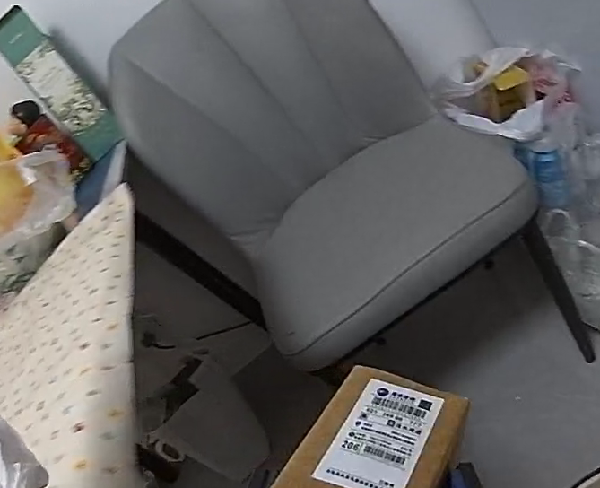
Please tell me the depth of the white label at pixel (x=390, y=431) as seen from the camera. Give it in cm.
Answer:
~11.6 centimeters
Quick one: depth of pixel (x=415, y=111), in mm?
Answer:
~949 millimeters
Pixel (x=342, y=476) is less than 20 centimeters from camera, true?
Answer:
yes
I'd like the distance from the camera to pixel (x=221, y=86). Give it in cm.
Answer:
~97.6 centimeters
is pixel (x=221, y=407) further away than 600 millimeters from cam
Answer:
yes
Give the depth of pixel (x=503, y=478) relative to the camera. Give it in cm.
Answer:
~85.0 centimeters
